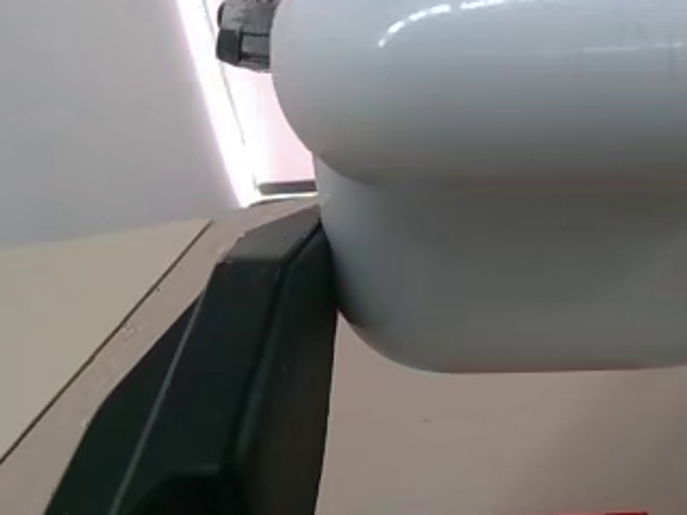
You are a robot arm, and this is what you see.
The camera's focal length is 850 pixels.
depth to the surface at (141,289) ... 26in.
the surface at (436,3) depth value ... 3in.
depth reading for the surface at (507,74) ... 3in.
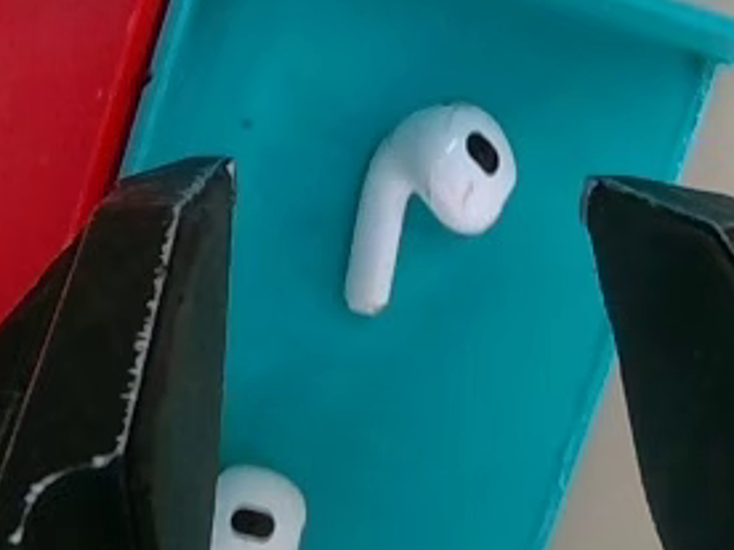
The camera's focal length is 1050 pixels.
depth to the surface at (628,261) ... 4in.
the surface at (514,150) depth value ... 5in.
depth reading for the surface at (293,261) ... 5in.
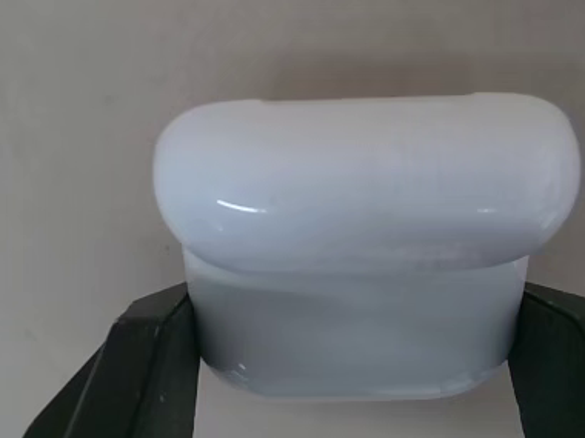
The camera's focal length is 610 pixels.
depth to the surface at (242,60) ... 3in.
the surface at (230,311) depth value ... 3in.
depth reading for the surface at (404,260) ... 3in.
